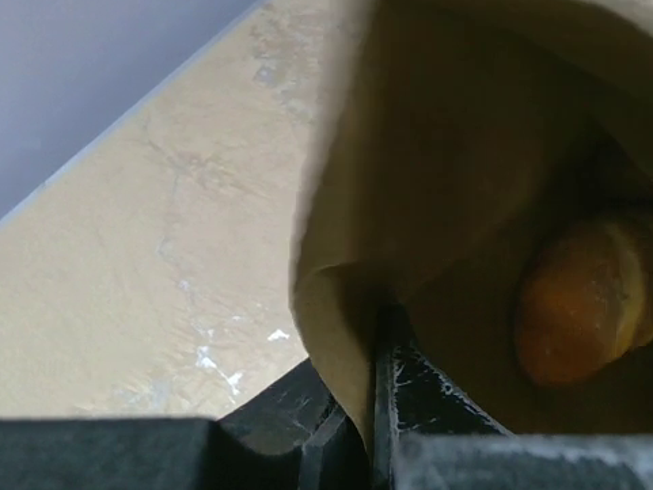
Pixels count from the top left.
Between pixel x=175, y=155 and pixel x=40, y=410, the one that lies farther from the camera is pixel x=175, y=155.
Looking through the camera, pixel x=372, y=299 is about 14.1cm away.
The camera sees pixel x=154, y=225 at a depth of 43.7cm.
Pixel x=274, y=217 has a depth from the camera of 42.4cm.
From pixel x=274, y=217 to pixel x=40, y=410 it is 19.0cm.
The depth of pixel x=257, y=424 is 7.8cm.
The direct distance between pixel x=154, y=225 and pixel x=224, y=126 works out to 9.3cm.
Going straight from pixel x=175, y=155 to pixel x=372, y=299 covers 35.0cm.
